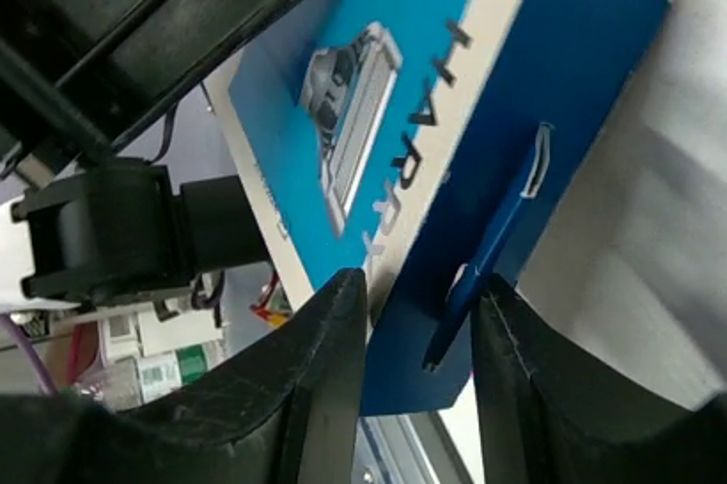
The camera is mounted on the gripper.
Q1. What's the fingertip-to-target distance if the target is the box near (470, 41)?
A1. ~2.0 inches.

